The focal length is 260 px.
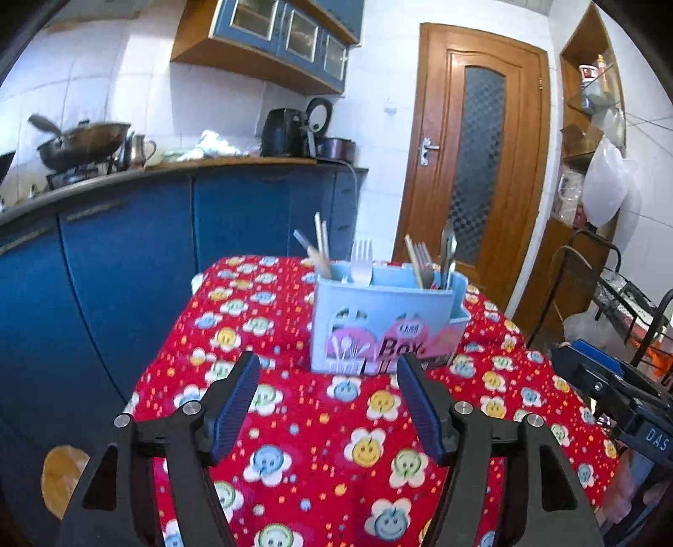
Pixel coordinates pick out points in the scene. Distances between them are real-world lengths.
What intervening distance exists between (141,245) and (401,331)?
61.2 cm

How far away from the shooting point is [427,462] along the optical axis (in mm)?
183

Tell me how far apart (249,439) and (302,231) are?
105.7cm

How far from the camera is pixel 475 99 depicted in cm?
105.2

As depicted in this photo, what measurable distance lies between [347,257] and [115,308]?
4.859 feet

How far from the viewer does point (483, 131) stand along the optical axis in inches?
44.09

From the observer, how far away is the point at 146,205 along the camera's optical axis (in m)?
0.488

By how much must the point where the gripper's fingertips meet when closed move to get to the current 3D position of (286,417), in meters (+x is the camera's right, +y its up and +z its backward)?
(-0.041, -0.086, -0.090)

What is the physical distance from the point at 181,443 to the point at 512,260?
173.4 cm

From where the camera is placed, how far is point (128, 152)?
2.100ft

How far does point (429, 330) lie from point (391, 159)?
1495 millimetres

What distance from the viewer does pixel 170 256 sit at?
1.977 ft

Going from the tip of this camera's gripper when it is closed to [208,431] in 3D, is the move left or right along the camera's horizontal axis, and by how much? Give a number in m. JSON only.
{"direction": "left", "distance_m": 0.036}

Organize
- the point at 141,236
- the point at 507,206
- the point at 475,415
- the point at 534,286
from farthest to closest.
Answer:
the point at 507,206 > the point at 534,286 > the point at 141,236 > the point at 475,415

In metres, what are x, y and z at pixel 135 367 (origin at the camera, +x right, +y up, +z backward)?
(-0.562, -0.229, -0.567)

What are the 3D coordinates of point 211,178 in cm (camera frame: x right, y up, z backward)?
(-33.9, 31.3, -63.8)

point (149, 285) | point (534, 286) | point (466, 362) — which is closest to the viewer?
point (466, 362)

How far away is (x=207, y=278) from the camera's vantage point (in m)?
0.439

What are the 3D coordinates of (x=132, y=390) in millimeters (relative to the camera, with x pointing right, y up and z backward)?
(-592, -305, -562)

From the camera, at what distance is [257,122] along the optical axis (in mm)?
1245

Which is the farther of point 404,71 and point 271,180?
point 404,71

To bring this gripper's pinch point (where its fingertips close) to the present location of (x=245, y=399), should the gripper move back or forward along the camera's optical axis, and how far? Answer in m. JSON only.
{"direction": "back", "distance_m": 0.038}

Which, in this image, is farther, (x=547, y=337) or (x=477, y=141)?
(x=477, y=141)

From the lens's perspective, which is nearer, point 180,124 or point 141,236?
point 141,236

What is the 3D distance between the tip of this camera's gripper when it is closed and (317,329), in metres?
0.137

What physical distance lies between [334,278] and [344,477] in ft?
0.682

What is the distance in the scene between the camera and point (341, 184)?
53.58 inches
